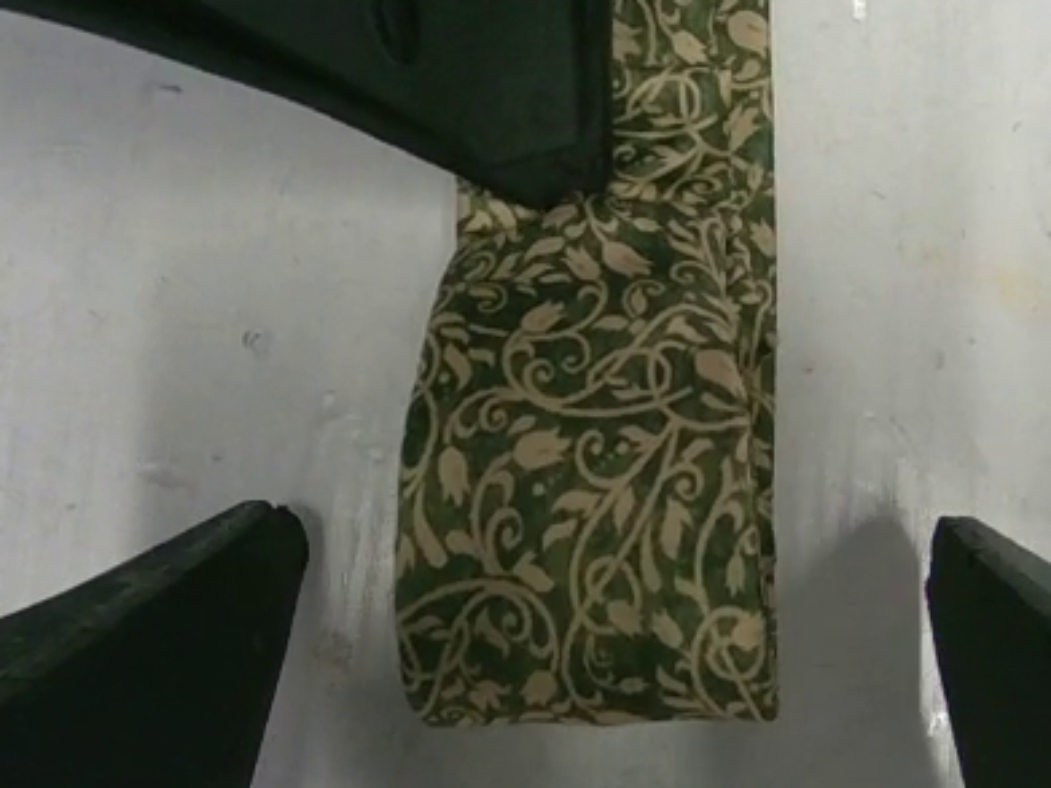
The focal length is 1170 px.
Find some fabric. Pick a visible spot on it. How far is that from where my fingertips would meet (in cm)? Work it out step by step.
Where the fingertips would meet: at (606, 537), depth ≈ 14.9 cm
Fabric: at (584, 455), depth ≈ 12.1 cm
Forward = object depth - fingertip depth = 12.1 - 14.9 = -2.8 cm
Right of the fingertips ≈ -0.1 cm
Down from the fingertips ≈ -1.2 cm
Straight-line distance = √(forward² + right² + down²) = √((-2.8)² + (-0.1)² + (-1.2)²) = 3.0 cm
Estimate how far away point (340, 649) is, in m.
0.155
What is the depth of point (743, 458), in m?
0.123
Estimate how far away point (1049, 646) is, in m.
0.104
